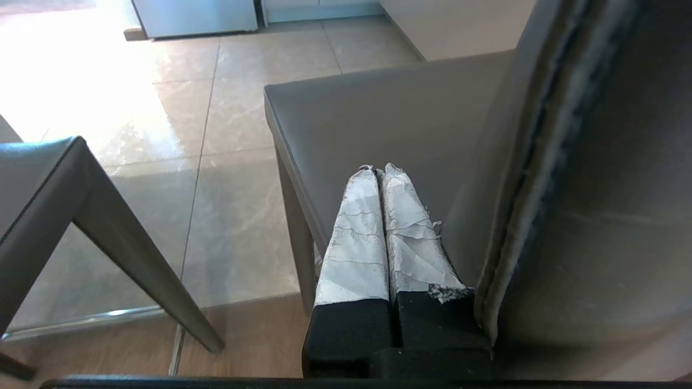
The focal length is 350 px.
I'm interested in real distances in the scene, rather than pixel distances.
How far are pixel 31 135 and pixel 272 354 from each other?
1414 millimetres

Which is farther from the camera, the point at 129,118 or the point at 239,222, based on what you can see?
the point at 129,118

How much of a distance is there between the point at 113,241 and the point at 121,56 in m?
1.98

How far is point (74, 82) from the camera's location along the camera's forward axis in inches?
68.39

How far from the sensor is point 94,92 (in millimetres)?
1663

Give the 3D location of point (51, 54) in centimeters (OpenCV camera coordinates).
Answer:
(-170.0, -82.3, 198.0)

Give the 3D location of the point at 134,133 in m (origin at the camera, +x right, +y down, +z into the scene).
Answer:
(-0.869, -0.264, 1.413)

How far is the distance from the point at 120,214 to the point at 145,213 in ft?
2.40

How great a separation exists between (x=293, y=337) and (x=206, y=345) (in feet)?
0.62

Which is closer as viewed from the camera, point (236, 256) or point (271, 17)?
point (236, 256)

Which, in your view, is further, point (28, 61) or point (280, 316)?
point (28, 61)

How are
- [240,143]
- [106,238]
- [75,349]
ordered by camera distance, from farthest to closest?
1. [240,143]
2. [75,349]
3. [106,238]

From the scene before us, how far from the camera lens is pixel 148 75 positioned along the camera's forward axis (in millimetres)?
1776

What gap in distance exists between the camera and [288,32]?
2138mm

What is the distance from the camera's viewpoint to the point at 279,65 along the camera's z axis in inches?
71.81

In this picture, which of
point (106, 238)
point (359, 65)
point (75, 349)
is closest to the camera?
point (106, 238)

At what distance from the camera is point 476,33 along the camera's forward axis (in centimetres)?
111.1

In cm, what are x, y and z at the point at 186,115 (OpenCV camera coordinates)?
(-69.5, -35.6, 150.0)

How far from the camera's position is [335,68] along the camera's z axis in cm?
178.7

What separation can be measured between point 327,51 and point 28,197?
1.83 meters

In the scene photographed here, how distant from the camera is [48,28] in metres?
2.27

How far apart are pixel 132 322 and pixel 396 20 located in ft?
5.75

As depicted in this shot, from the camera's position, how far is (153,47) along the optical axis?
6.643 feet
